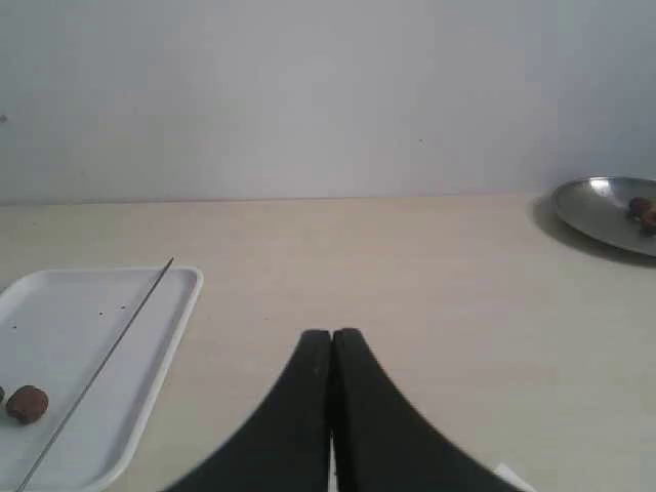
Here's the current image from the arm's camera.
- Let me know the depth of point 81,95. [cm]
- 64 centimetres
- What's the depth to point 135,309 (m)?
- 0.48 metres
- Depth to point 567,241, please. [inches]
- 23 inches
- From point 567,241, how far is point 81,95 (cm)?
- 61 centimetres
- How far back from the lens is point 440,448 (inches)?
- 3 inches
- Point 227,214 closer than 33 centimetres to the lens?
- no
